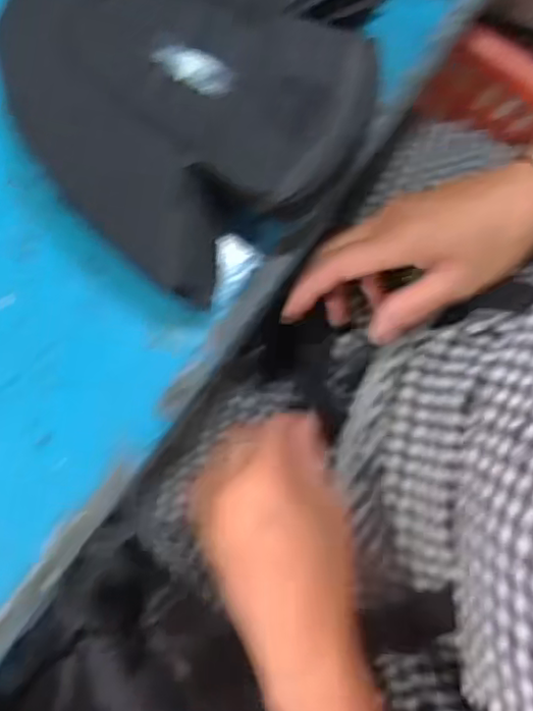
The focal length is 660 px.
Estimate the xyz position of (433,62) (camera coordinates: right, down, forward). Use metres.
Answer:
(0.094, -0.171, 0.385)

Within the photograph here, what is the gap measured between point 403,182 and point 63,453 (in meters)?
0.301

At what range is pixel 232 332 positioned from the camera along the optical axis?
35.7 cm

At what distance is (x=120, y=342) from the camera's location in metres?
0.351

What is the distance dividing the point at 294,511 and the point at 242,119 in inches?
7.83

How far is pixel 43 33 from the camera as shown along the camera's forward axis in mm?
317

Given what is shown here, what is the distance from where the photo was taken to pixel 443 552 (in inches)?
14.23

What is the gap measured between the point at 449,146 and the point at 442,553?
11.42 inches

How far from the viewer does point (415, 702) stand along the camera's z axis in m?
0.433

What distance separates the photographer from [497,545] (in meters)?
0.272

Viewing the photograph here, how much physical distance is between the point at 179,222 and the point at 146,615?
667mm

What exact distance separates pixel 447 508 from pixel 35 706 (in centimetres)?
73.0

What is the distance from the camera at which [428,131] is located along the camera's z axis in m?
0.506

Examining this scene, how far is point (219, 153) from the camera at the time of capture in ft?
1.034

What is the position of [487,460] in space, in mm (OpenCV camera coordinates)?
(88, 41, 297)

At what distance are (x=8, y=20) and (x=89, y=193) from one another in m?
0.103

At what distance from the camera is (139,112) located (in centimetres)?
31.3

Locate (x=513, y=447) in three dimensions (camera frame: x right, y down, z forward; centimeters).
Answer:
(9.4, 3.4, 28.3)
